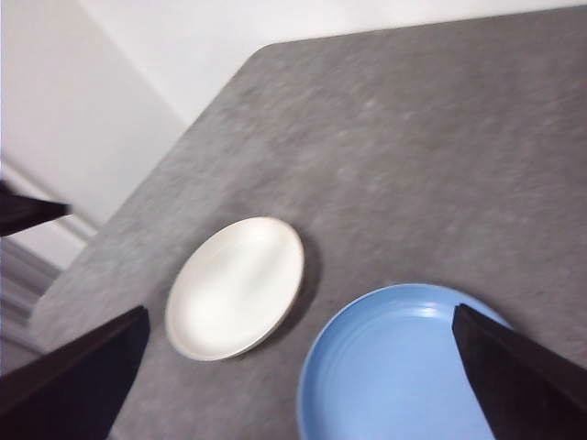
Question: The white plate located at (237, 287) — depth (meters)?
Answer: 0.539m.

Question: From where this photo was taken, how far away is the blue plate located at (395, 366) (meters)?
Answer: 0.378m.

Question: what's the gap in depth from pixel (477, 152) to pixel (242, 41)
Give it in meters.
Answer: 0.513m.

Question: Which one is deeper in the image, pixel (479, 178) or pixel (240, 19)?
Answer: Pixel (240, 19).

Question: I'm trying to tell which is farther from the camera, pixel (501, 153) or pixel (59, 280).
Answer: Pixel (59, 280).

